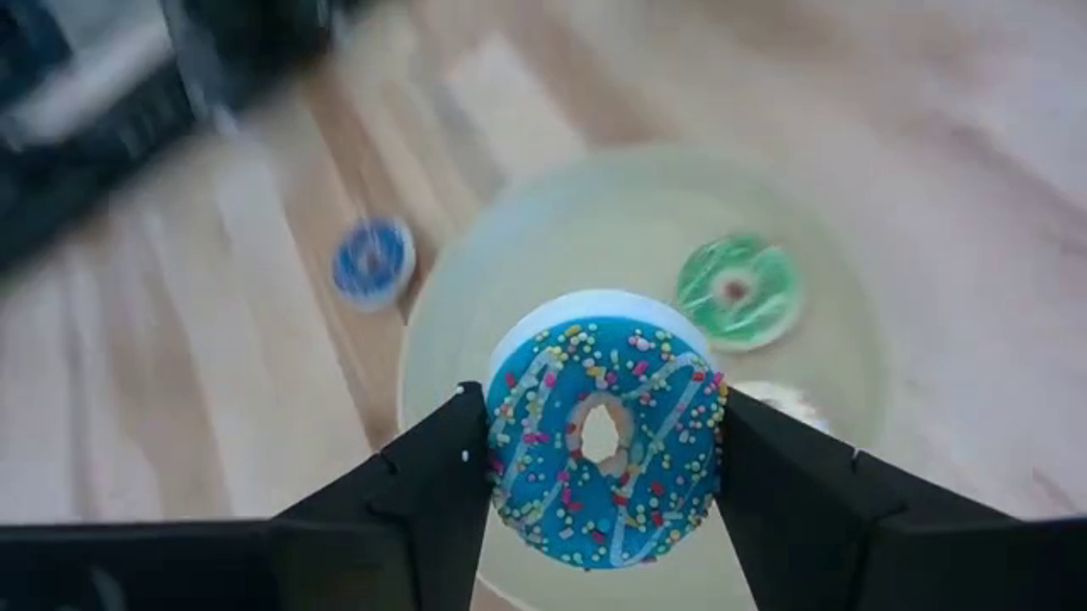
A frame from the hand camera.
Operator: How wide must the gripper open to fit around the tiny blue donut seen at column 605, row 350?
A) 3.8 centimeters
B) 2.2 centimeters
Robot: A)
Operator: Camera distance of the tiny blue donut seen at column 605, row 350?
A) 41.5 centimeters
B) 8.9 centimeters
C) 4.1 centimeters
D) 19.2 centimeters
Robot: B)
